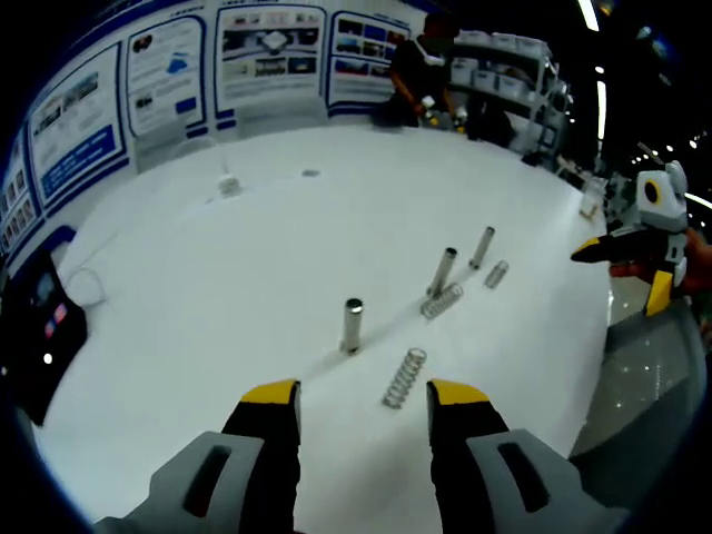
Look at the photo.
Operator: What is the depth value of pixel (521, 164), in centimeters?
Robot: The depth is 97.5 centimeters.
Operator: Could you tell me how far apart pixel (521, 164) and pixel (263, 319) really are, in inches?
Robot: The distance is about 55.1 inches.
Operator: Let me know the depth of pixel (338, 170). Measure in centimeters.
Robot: Close to 47.8 centimeters.
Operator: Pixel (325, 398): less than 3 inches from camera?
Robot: nope
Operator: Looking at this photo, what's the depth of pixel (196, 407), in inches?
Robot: About 5.1 inches.
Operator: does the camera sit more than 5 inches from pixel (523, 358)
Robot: yep
